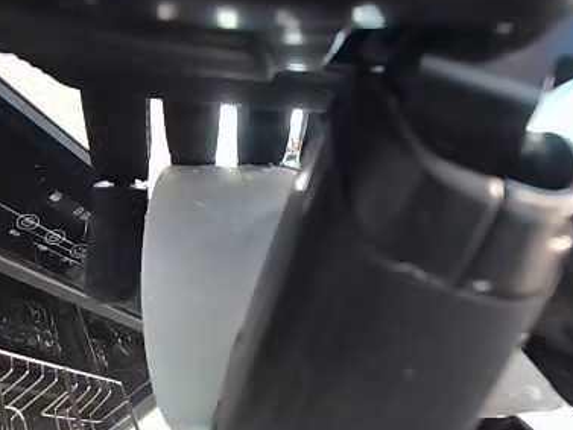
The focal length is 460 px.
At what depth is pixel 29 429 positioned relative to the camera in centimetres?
50.3

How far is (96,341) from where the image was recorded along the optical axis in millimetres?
509

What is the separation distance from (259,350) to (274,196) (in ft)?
0.160

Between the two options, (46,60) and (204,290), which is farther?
(204,290)

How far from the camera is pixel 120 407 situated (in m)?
0.593

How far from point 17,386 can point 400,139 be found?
1.771 ft

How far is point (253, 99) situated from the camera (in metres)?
0.085

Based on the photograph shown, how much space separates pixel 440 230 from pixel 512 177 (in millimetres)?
14

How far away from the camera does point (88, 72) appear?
0.225 feet

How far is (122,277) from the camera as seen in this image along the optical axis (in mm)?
125

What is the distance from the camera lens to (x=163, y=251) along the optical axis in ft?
0.319

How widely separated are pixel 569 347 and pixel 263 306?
0.250 feet

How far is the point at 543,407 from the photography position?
0.359ft

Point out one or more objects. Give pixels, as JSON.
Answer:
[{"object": "bowl", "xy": [210, 292]}]

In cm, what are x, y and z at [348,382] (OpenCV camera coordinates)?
(0.8, 2.0, 5.6)

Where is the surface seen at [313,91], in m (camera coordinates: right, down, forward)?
(0.005, -0.021, 0.079)

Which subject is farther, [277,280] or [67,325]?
[67,325]

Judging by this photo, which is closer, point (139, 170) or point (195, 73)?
point (195, 73)
